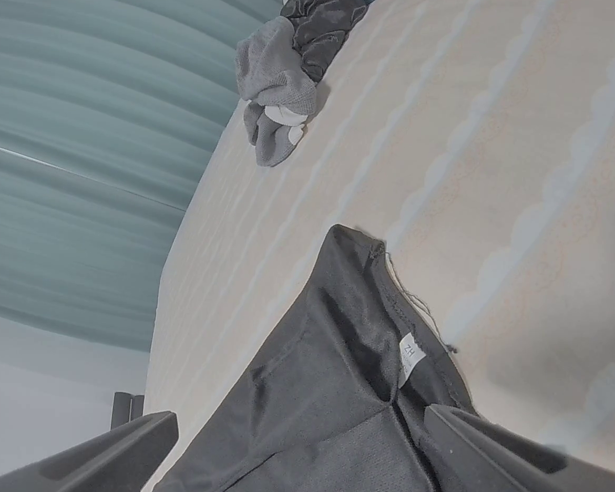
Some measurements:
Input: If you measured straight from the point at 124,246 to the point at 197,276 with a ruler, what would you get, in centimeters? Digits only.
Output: 142.2
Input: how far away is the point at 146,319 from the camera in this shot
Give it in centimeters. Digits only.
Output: 207.8
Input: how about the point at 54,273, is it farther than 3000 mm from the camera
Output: nope
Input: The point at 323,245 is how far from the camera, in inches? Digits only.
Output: 8.8
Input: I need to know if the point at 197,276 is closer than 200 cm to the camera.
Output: yep
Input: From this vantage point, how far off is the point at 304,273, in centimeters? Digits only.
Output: 26.6
